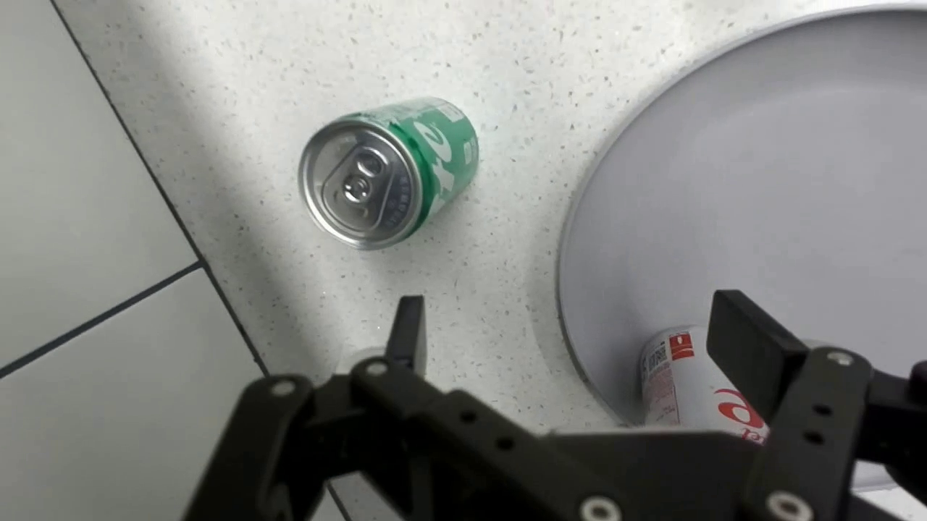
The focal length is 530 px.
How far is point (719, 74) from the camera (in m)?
0.252
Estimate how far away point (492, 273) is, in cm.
33.1
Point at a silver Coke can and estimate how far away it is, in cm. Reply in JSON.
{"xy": [696, 386], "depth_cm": 25.4}
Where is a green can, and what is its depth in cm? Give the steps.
Position in the image: (392, 173)
Edges: (347, 115), (431, 218)
Apparent span = √((431 − 347)² + (218 − 115)²) = 133 px
Actual span ≈ 5.2 cm
Depth = focal length × actual span / apparent span = 530 × 5.2 / 133 = 20.7 cm
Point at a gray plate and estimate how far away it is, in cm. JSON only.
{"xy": [747, 181], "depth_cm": 27.3}
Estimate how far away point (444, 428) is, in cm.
8.6
